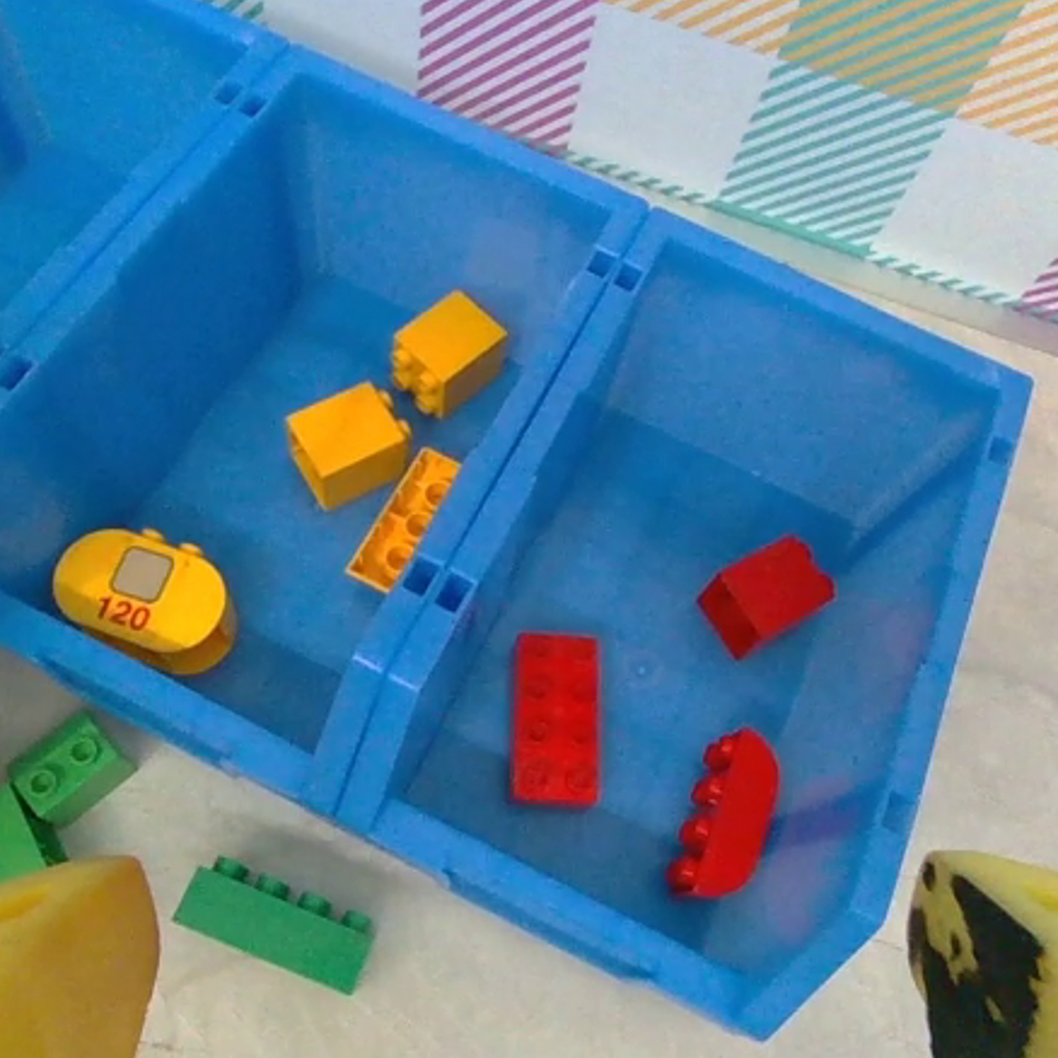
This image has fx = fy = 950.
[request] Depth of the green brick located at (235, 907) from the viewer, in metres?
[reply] 0.310
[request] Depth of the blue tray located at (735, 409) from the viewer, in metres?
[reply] 0.402
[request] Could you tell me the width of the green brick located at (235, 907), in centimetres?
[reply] 2.1
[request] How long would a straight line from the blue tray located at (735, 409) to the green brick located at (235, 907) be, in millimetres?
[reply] 271
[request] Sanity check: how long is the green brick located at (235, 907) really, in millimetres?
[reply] 63
